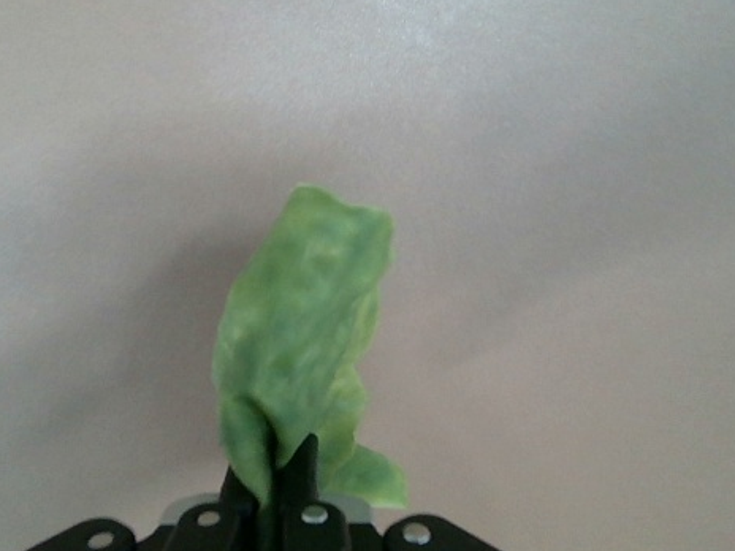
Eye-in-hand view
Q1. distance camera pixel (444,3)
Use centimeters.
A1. 23.3 cm

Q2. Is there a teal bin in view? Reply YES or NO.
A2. NO

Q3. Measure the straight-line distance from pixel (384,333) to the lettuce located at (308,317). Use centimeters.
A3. 11.9 cm

